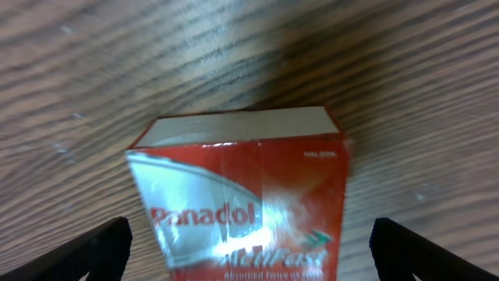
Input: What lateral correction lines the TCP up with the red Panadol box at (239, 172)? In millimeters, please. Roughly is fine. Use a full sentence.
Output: To be in line with the red Panadol box at (239, 172), the fingertips should slide 2 mm left.
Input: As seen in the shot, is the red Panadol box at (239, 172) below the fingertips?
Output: No.
